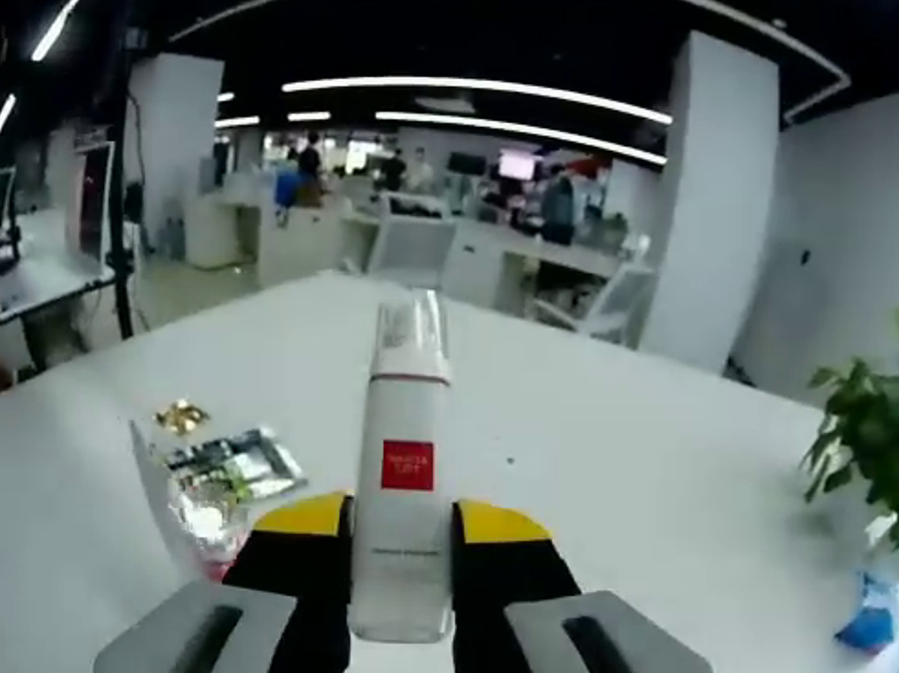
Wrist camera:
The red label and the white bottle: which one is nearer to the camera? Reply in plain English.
From the camera's viewpoint, the closer of the red label and the white bottle is the white bottle.
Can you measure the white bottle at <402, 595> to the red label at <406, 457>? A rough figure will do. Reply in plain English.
The distance of the white bottle at <402, 595> from the red label at <406, 457> is about 4 cm.
